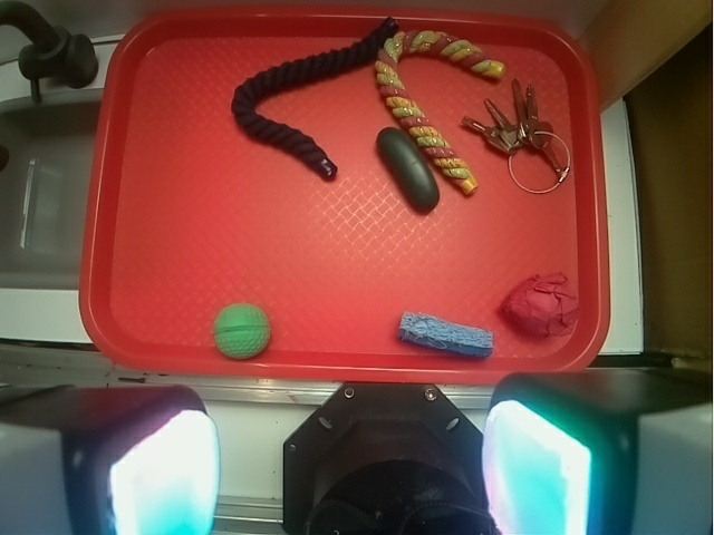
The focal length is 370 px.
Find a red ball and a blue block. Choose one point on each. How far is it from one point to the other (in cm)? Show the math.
Red ball: pixel (541, 304), depth ≈ 25.5 cm
Blue block: pixel (445, 333), depth ≈ 25.7 cm
Gap across the image ≈ 7.1 cm
Depth gap = 25.7 − 25.5 = 0.2 cm
Straight-line distance = √(gap across the image² + depth gap²) = √(7.1² + 0.2²) = 7.1 cm
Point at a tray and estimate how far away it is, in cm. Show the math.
Pixel: (335, 362)
Opposite edges: (92, 184), (605, 206)
Size in pixels = √((605 − 92)² + (206 − 184)²) = 513 px
Actual size ≈ 40.1 cm
Distance = focal length × actual size ÷ size in pixels = 370 × 40.1 ÷ 513 = 28.9 cm
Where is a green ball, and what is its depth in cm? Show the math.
Pixel: (243, 329)
Opposite edges: (214, 331), (270, 331)
Size in pixels = 270 − 214 = 56 px
Actual size ≈ 3.8 cm
Distance = focal length × actual size ÷ size in pixels = 370 × 3.8 ÷ 56 = 25.1 cm
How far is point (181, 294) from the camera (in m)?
0.28
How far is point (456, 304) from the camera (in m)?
0.28
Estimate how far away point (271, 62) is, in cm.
30.1
